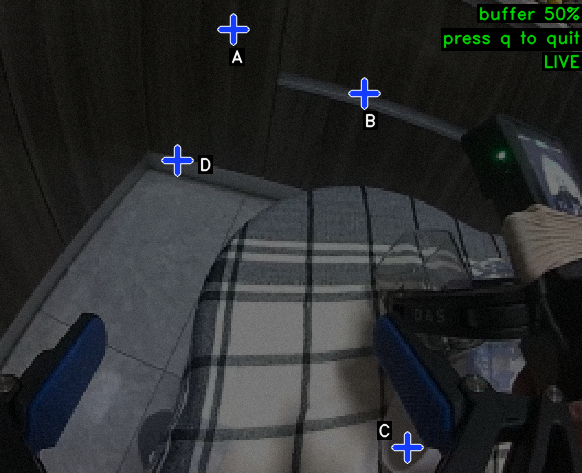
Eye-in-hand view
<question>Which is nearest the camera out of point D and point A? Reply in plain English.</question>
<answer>Looks like point A.</answer>
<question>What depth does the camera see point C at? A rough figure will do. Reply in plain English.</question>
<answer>I'd estimate 16 centimeters.</answer>
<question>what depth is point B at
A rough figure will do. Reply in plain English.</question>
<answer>It's about 71 centimeters away.</answer>
